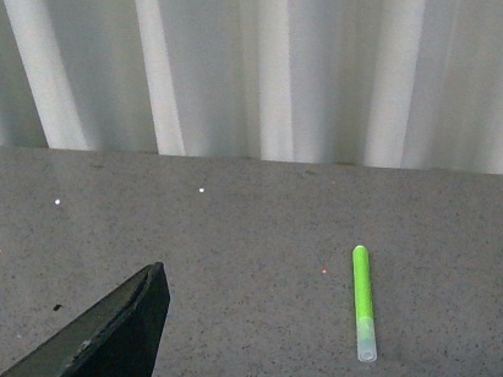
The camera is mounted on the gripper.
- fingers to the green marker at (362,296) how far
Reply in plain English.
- Right now, the green marker at (362,296) is 36.1 centimeters from the gripper tips.
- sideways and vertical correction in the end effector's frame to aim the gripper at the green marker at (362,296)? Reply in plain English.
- The in-plane displacement from the gripper axis to the green marker at (362,296) amounts to 3.5 centimeters right and 24.7 centimeters down.
